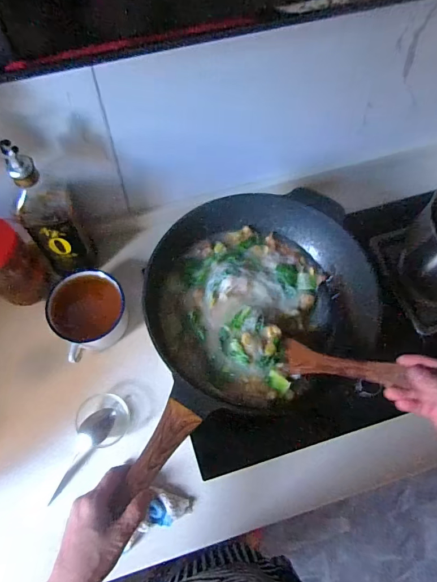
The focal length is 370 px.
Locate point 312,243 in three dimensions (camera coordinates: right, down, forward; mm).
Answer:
(159, -78, 653)

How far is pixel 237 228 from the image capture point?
0.662 metres

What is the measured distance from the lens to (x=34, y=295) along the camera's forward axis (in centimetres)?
67.0

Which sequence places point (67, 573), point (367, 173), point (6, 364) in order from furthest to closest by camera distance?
point (367, 173) → point (6, 364) → point (67, 573)

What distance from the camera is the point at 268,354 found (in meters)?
0.556

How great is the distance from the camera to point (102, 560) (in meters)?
0.358

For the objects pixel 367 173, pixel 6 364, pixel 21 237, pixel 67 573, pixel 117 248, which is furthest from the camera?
pixel 367 173

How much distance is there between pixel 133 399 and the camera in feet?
2.154

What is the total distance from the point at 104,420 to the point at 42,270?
11.44 inches

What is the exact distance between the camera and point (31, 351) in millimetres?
665

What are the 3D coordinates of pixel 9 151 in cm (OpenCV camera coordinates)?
(-26.4, -17.5, 47.0)

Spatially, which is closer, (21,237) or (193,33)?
(193,33)

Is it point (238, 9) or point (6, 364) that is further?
point (6, 364)

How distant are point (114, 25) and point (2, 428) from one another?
631mm

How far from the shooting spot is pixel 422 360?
449 mm

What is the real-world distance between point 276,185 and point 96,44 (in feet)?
1.782

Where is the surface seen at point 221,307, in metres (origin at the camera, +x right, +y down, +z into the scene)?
(0.003, 0.027, 0.593)

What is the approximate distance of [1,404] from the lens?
63.7 centimetres

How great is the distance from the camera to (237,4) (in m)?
0.444

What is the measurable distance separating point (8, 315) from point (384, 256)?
0.728 m

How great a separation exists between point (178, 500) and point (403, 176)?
87.3cm

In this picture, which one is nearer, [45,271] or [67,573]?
[67,573]

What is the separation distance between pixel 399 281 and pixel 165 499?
0.594m
